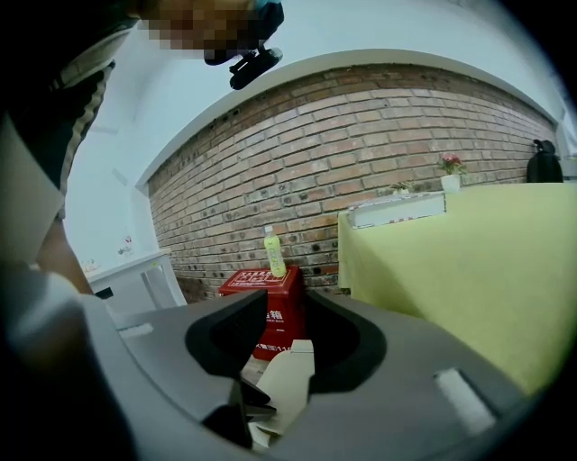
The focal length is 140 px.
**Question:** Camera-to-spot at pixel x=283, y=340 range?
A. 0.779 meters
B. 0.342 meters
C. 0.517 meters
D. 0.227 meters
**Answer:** C

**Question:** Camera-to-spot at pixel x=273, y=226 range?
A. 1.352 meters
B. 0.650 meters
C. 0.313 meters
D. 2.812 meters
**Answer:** B

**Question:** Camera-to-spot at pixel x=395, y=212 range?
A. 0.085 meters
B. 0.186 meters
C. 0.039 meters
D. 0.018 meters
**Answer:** B

